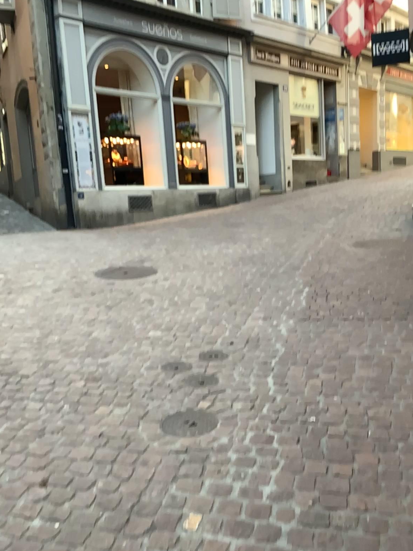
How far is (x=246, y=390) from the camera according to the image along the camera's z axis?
3.14 m

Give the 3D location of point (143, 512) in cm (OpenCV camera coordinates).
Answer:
(-23, 88, 209)

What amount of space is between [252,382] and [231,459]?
2.78 feet

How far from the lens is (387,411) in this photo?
274cm

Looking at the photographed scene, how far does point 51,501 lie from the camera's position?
2.19 m

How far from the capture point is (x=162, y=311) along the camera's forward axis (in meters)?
4.80

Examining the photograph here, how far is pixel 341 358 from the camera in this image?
348 centimetres

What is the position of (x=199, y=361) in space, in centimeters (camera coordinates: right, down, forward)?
(-4, 55, 362)

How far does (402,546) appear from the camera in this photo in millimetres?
1831

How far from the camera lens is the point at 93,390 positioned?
3.23m

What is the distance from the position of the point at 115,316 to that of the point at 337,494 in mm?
2865

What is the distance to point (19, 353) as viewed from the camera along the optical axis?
386 centimetres

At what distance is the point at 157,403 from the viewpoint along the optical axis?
119 inches

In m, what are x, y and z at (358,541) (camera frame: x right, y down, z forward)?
(0.50, 0.88, 1.87)

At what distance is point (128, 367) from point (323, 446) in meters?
1.50

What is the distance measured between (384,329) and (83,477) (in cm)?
242
